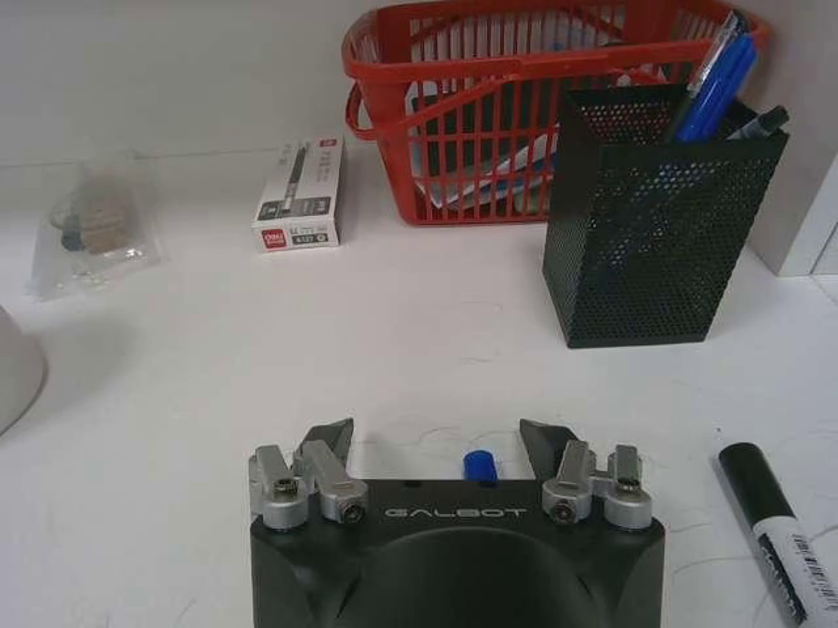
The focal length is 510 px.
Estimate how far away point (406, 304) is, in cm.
30.7
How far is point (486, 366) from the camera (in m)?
0.264
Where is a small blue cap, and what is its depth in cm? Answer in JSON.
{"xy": [477, 465], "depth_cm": 20.4}
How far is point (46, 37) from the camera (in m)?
0.439
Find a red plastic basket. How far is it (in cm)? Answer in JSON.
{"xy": [460, 105], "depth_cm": 29.5}
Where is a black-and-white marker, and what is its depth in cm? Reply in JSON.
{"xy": [779, 529], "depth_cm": 17.7}
